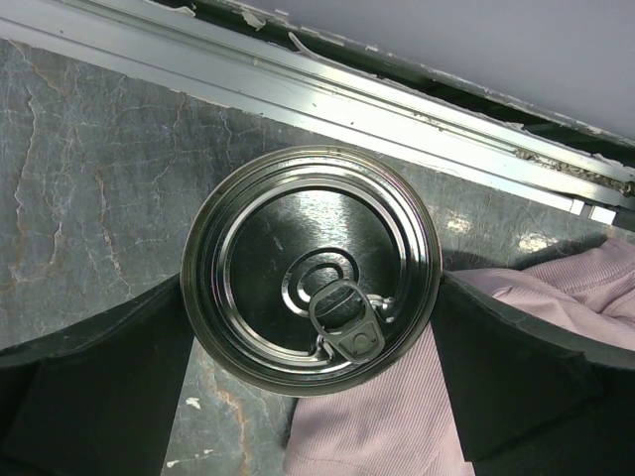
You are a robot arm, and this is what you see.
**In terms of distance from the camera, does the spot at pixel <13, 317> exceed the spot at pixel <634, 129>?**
no

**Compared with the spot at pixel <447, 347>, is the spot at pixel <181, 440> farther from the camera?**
yes

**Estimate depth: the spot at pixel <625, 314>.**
10.3 inches

